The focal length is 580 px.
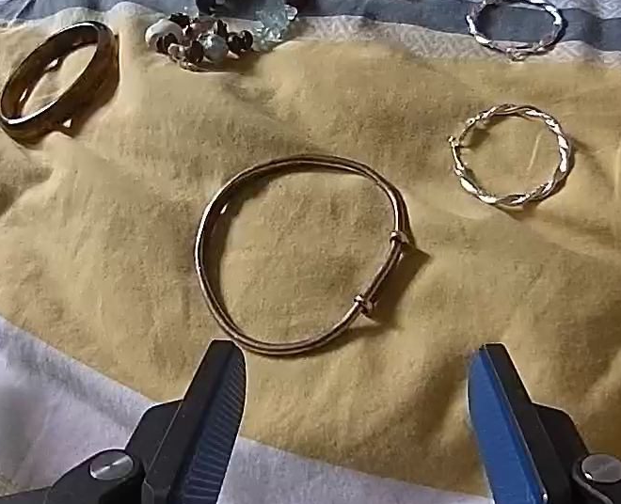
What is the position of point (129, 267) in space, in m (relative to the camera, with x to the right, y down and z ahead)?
(-0.063, 0.006, 0.195)

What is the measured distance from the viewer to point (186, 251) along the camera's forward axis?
193 mm

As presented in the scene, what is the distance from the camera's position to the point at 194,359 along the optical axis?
17.4 centimetres

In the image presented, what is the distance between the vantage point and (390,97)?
206 millimetres

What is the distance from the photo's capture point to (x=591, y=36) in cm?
19.7

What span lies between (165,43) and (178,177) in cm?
7.6

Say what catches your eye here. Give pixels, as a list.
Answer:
- twisted silver hoop (517, 24)
- twisted gold hoop (514, 156)
- thin gold bangle (302, 253)

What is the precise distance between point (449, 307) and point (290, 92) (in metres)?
0.107

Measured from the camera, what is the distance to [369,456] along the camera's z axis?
0.149 metres

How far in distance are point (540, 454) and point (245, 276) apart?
120mm

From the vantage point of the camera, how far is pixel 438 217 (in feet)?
0.577

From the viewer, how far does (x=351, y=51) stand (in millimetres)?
223

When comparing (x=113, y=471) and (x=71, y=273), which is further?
(x=71, y=273)

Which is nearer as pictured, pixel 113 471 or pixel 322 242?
pixel 113 471

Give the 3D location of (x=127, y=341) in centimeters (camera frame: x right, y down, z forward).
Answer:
(-6.0, 3.0, 18.2)

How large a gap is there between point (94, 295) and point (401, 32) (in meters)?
0.156

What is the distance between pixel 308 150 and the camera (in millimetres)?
201

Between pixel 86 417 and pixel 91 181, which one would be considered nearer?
pixel 86 417
